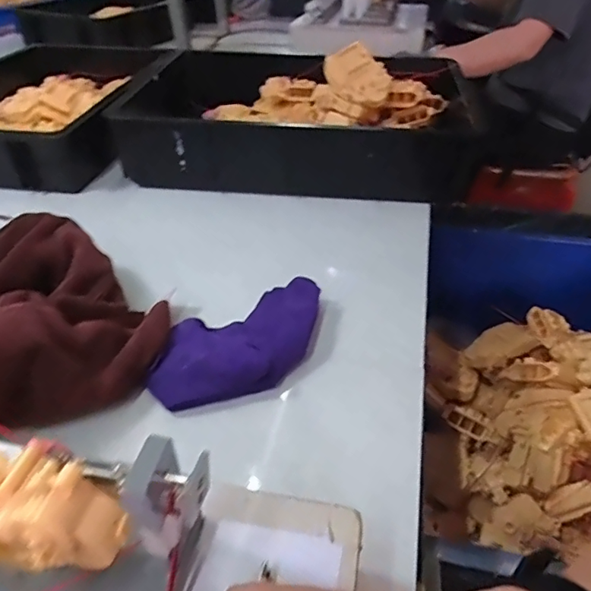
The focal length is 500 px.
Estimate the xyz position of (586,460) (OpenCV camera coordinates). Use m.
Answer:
(0.333, 0.189, 0.574)

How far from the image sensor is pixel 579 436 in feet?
1.774

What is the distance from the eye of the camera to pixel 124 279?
551 mm

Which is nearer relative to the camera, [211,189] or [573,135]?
[211,189]

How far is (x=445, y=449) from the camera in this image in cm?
64.8

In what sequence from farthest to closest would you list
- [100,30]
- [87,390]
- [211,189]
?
[100,30] > [211,189] > [87,390]

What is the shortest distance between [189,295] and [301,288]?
0.122 metres

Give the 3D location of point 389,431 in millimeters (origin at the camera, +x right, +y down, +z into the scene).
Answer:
(75, 108, 401)

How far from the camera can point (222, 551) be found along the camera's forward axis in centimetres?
25.9

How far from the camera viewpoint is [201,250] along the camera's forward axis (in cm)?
59.5

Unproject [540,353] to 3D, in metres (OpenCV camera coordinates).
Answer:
(0.354, 0.084, 0.726)

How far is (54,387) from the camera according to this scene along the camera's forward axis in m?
0.371

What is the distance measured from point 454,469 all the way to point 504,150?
0.985 metres

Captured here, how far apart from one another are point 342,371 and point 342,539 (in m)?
0.200

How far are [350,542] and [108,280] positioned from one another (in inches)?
13.30

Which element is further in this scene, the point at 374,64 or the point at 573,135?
the point at 573,135

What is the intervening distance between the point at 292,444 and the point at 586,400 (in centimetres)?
38.3

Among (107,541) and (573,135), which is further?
(573,135)

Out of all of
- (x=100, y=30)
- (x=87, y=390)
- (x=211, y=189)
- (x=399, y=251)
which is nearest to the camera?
(x=87, y=390)

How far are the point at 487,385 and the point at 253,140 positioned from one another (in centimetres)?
49.9

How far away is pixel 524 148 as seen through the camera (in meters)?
1.312

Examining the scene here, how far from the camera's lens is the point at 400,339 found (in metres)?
0.480

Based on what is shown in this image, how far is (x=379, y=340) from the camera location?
18.98 inches
